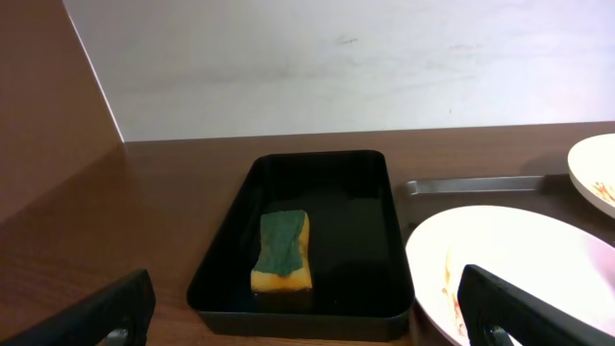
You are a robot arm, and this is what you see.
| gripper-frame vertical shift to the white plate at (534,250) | 13.0 cm down |
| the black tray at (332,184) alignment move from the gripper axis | 3.4 cm right and 14.4 cm down |
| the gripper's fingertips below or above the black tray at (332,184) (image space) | below |
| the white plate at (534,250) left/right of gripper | right |
